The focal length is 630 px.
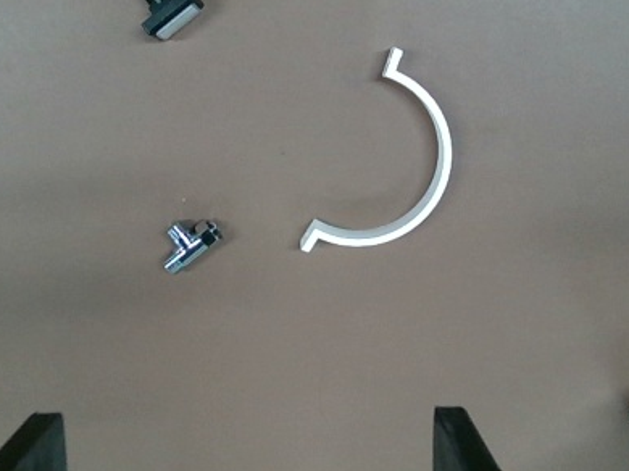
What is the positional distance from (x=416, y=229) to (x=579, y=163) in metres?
0.16

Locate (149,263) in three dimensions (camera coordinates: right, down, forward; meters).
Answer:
(-0.155, 0.026, 0.582)

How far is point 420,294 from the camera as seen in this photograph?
0.60 m

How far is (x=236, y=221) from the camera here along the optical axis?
22.60 inches

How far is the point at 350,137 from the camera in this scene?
21.88 inches

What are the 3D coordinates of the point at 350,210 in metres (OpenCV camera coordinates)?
(0.033, -0.024, 0.574)

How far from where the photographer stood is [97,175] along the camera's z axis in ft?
1.83

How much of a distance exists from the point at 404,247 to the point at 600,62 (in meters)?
0.24

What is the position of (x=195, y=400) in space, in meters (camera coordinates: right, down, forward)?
(-0.117, 0.161, 0.621)

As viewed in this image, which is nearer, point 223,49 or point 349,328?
point 223,49

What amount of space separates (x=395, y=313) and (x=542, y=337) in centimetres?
14.4

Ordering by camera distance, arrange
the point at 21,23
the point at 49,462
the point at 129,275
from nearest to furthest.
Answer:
the point at 49,462 → the point at 21,23 → the point at 129,275

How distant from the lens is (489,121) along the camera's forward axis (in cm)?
55.5

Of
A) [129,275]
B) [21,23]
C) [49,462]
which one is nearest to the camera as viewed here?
[49,462]

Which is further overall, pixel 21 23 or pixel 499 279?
pixel 499 279

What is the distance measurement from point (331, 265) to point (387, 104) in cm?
15.7

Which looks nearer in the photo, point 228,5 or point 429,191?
point 228,5

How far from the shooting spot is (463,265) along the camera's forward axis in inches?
23.28

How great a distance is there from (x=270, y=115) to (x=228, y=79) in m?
0.05

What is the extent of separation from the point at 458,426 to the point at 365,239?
16.89 inches

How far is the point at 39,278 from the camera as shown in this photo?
0.58 meters

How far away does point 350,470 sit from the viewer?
64.7 centimetres

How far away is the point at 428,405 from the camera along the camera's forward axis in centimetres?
62.9
